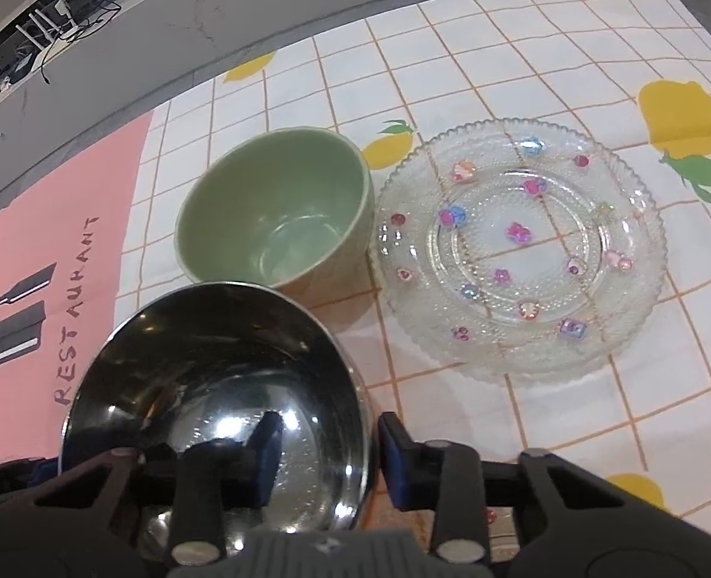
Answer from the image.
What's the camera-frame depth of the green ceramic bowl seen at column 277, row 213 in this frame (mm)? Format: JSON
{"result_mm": 244}

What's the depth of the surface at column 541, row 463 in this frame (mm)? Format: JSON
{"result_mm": 83}

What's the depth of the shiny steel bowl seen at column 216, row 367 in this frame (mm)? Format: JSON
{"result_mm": 167}

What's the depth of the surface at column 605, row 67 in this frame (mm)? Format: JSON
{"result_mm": 268}

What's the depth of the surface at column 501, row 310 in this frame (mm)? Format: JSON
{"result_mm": 206}

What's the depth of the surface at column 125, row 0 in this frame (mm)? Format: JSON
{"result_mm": 1103}

